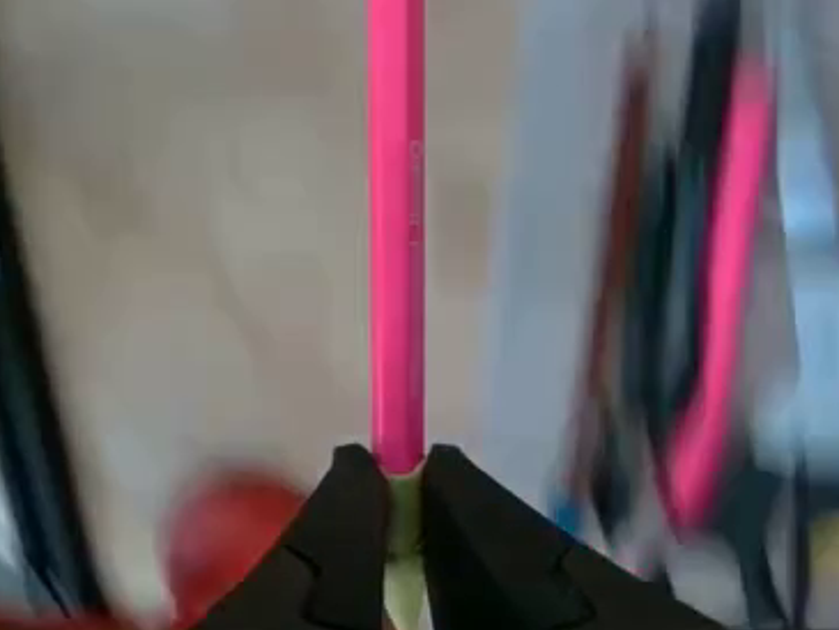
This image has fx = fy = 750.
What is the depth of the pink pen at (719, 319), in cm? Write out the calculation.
Real span ≈ 13.8 cm
Opposite edges: (683, 527), (764, 65)
Span in pixels = √((764 - 683)² + (527 - 65)²) = 469 px
Distance = focal length · real span / span in pixels = 750 · 13.8 / 469 = 22.1 cm
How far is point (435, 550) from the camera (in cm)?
9.0
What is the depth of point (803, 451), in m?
0.206
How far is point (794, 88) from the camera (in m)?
0.182
